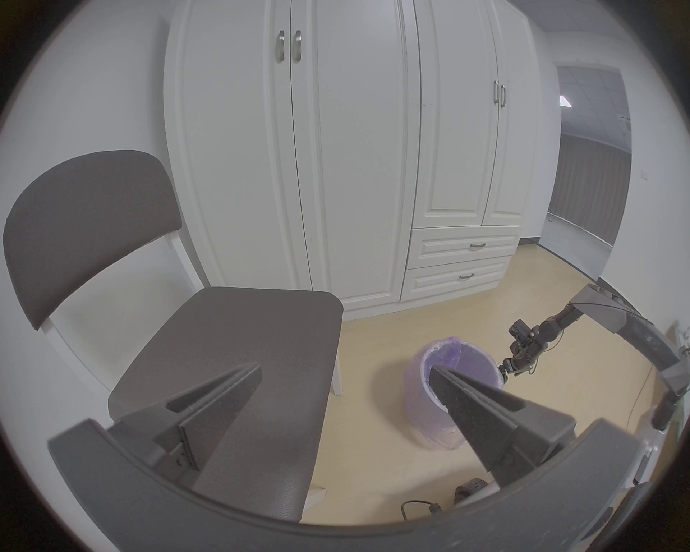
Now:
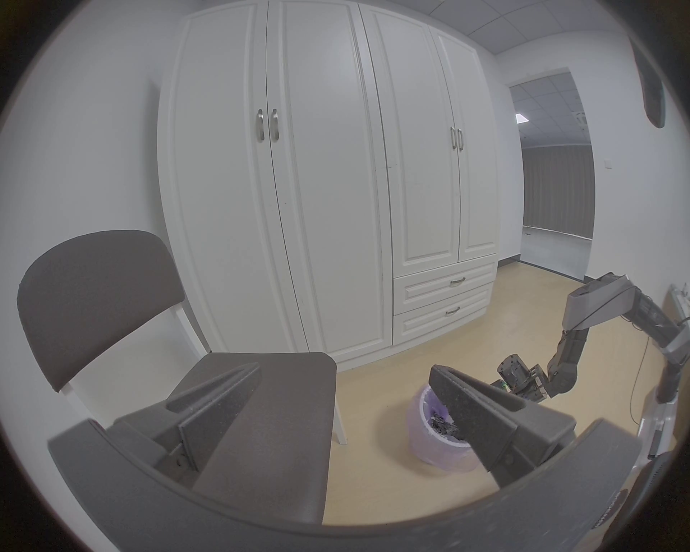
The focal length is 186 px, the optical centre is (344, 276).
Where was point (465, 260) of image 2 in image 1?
[488, 225]
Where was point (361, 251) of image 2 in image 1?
[381, 193]
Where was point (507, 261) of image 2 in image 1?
[526, 241]
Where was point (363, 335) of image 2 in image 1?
[372, 286]
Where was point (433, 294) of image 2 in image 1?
[450, 254]
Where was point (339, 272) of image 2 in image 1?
[354, 213]
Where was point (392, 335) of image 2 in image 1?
[401, 290]
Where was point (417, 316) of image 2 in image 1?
[430, 274]
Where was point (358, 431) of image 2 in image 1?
[354, 384]
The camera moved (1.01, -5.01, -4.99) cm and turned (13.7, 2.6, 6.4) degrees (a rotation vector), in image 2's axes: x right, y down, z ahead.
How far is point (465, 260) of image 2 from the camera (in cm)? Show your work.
Match in image 1: (488, 225)
Lens distortion: too large to triangulate
Depth ≈ 88.6 cm
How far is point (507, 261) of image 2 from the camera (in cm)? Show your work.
Match in image 1: (526, 241)
Lens distortion: too large to triangulate
Depth ≈ 193.1 cm
